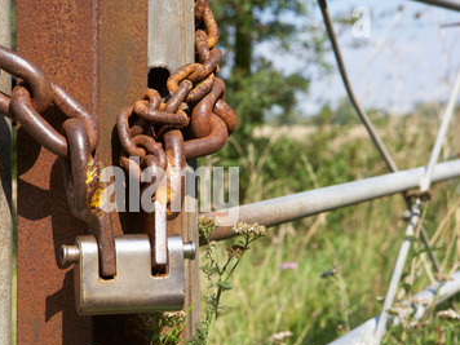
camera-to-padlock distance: 656 mm
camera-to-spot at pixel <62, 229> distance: 695 mm
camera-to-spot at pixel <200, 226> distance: 777 mm
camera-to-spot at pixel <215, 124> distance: 716 mm
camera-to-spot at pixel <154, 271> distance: 665 mm
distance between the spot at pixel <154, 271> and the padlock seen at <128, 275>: 21 mm
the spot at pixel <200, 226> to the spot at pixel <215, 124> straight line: 102 mm
